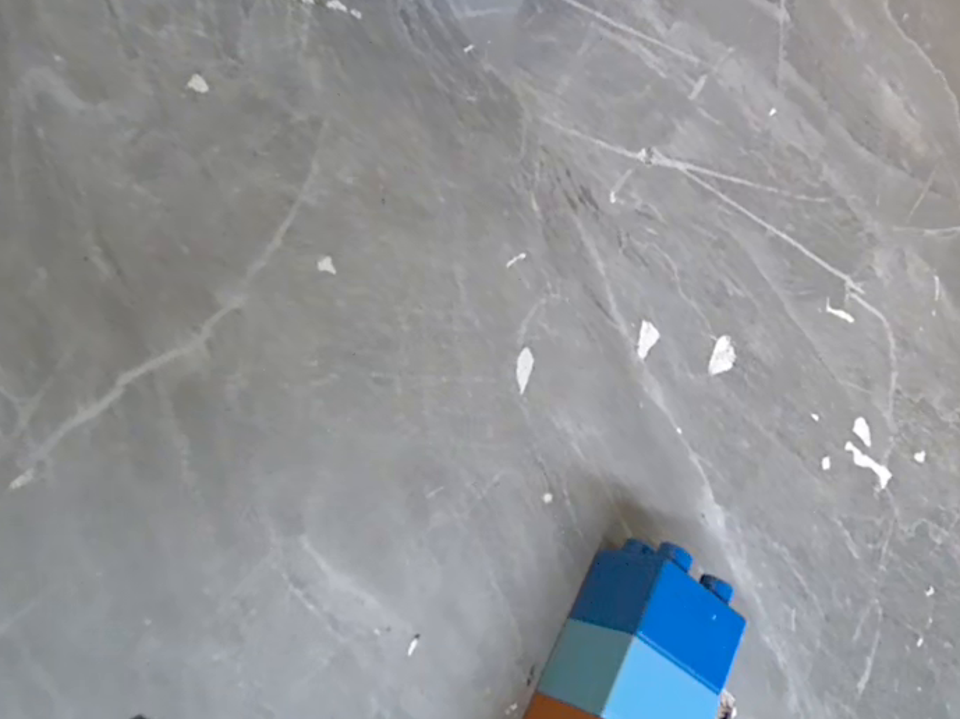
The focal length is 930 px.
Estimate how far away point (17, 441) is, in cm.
19.1
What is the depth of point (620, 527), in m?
0.266
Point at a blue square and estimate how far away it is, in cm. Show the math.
Position in the image: (638, 592)
Opposite edges: (592, 564), (740, 643)
Span in the image = sqrt((740 - 592)^2 + (643 - 564)^2) = 168 px
Real span: about 4.2 cm
Depth = focal length * real span / span in the image = 930 * 4.2 / 168 = 23.2 cm
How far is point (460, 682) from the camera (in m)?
0.233
